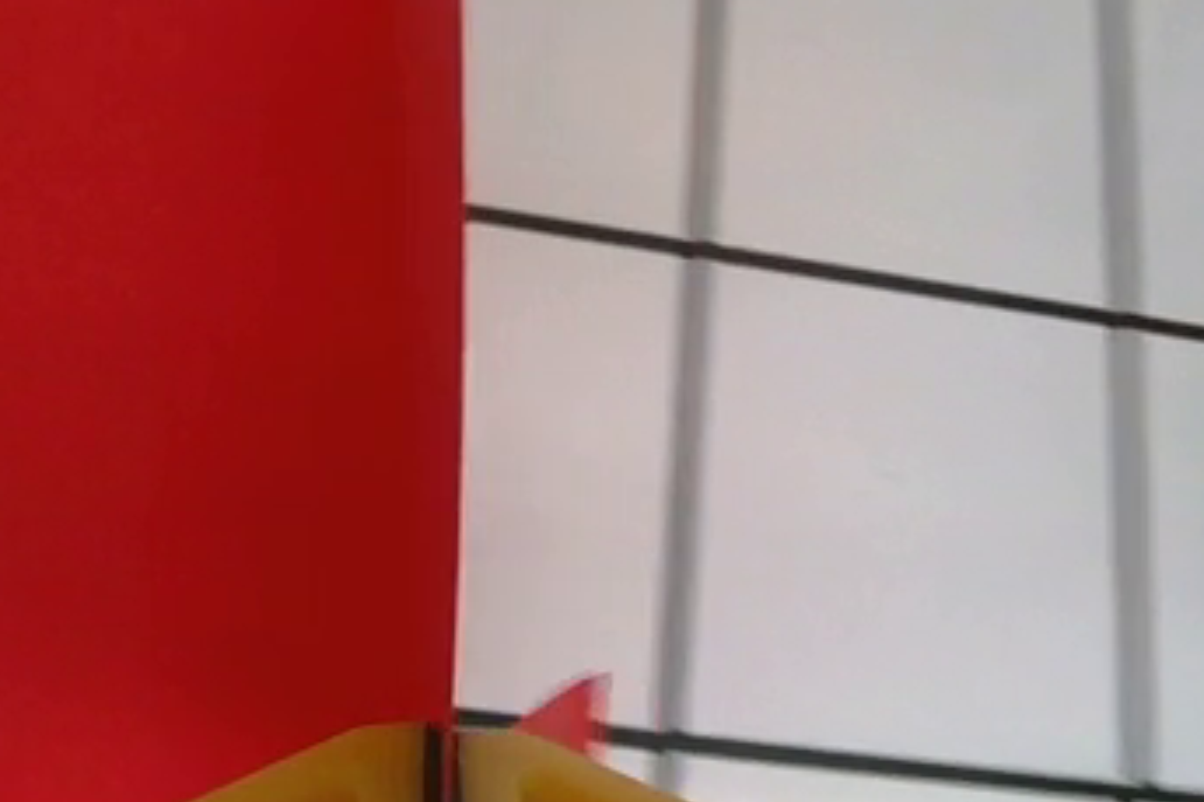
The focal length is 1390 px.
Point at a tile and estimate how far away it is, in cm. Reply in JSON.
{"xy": [908, 586], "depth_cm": 28.3}
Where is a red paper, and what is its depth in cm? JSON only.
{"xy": [61, 393], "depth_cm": 24.4}
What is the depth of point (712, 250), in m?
0.30
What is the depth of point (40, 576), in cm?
23.7
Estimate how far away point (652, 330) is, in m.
0.29
